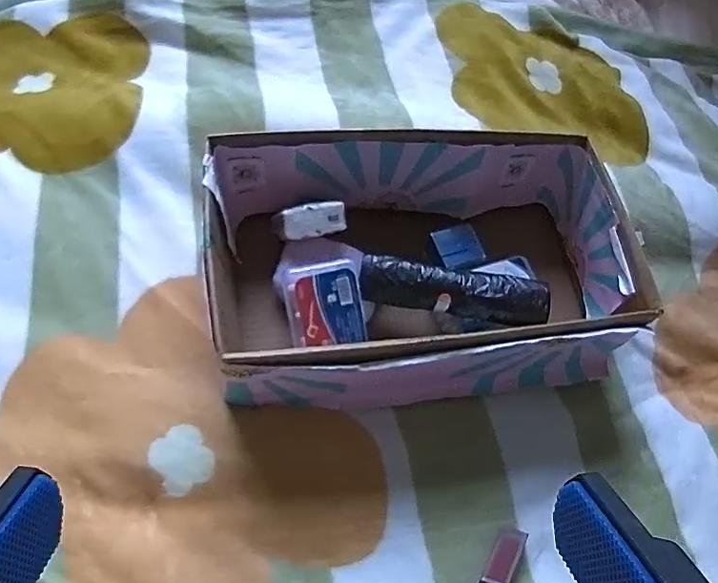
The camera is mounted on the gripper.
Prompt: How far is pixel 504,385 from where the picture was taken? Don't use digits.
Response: Eighteen inches.

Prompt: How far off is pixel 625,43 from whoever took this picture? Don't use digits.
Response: Twenty-nine inches.

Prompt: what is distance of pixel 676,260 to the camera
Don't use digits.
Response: Twenty-one inches.

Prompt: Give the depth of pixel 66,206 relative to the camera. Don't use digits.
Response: Eighteen inches.

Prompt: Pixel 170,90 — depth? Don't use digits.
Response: Twenty-one inches.

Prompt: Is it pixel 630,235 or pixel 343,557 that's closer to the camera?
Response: Pixel 343,557.

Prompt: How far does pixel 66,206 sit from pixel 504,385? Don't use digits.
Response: Fifteen inches.

